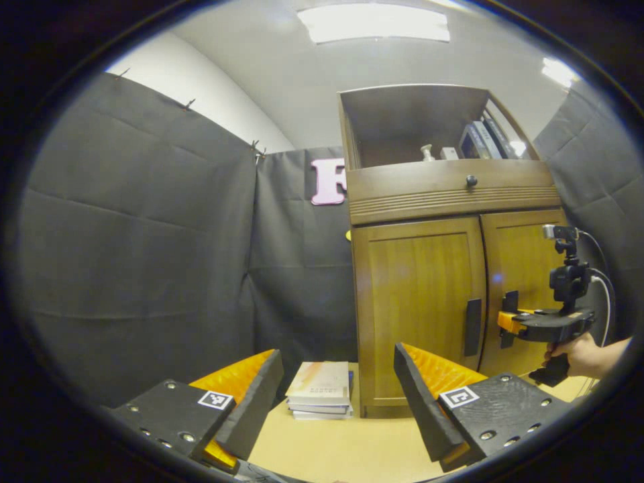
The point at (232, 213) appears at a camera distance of 41.3 in.
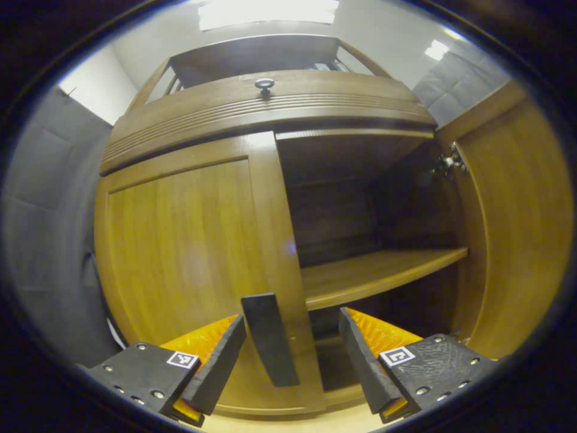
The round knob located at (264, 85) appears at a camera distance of 8.6 in.
